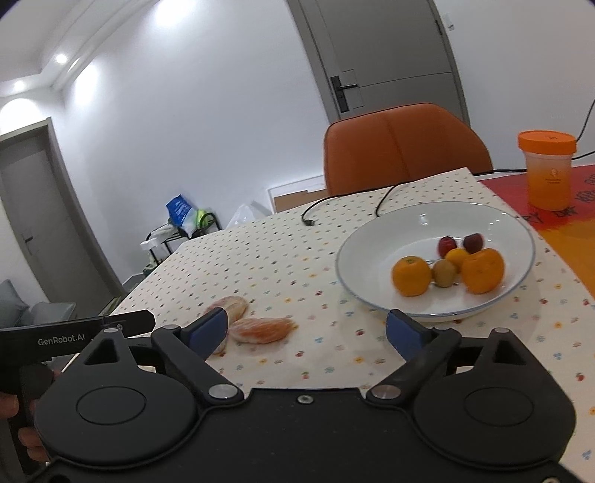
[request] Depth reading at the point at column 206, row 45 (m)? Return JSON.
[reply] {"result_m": 1.46}
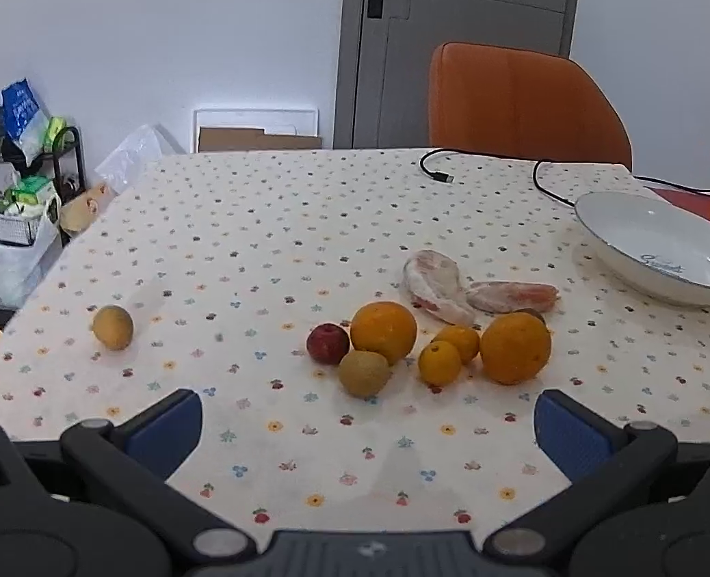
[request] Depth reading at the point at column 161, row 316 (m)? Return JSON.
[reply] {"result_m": 0.33}
